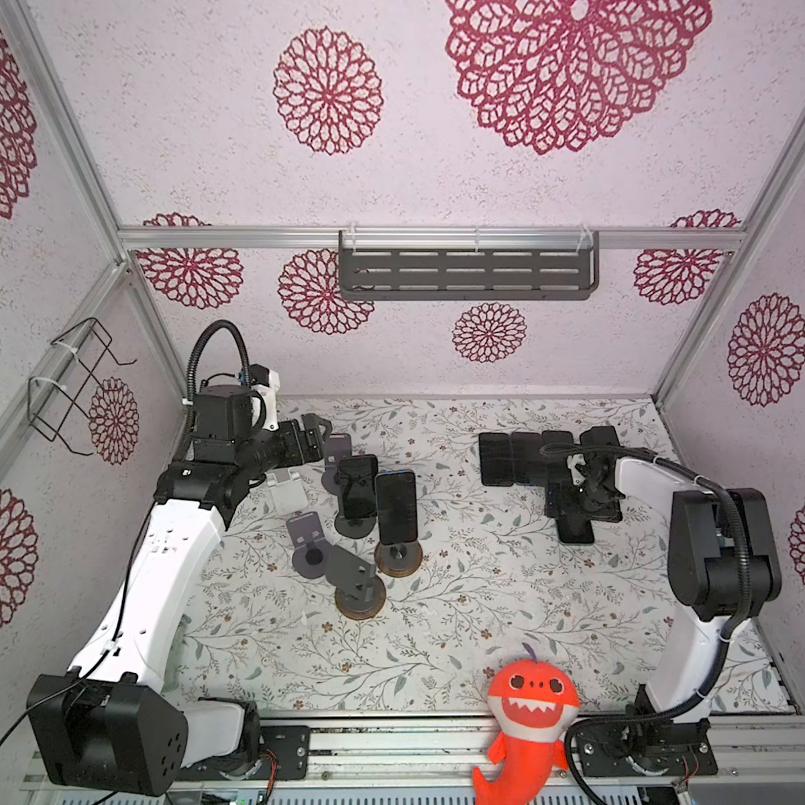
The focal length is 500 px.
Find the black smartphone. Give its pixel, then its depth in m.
(496, 466), 1.102 m
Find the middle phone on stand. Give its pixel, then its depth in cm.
(398, 506), 87.8 cm
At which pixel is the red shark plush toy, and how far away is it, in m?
(531, 697), 0.731 m
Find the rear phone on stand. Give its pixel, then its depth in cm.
(358, 475), 106.9 cm
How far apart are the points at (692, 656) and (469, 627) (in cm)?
37.4
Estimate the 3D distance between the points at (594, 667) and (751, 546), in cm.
40.4
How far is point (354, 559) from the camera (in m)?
0.868
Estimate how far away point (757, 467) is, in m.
0.970
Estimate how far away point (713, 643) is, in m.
0.573
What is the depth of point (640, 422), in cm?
119.4
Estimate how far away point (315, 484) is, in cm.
108.0
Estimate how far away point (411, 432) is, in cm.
117.9
